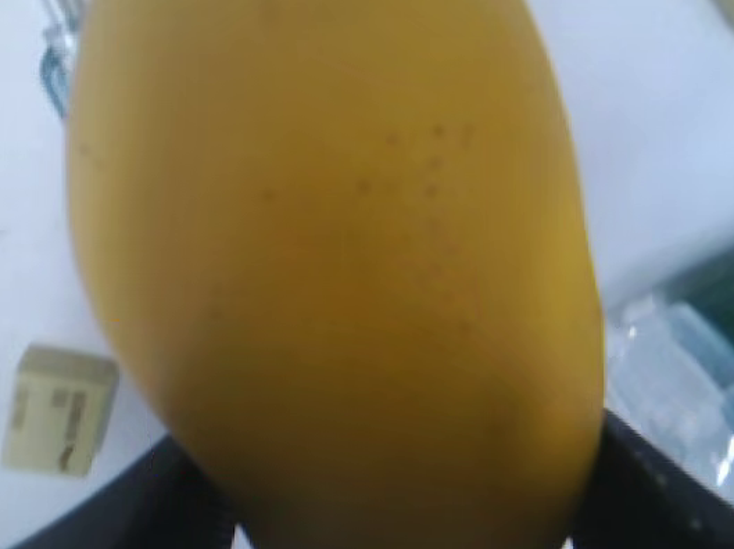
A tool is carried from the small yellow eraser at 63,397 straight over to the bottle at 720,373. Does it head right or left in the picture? right
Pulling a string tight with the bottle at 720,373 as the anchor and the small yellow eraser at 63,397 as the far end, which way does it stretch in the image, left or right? left
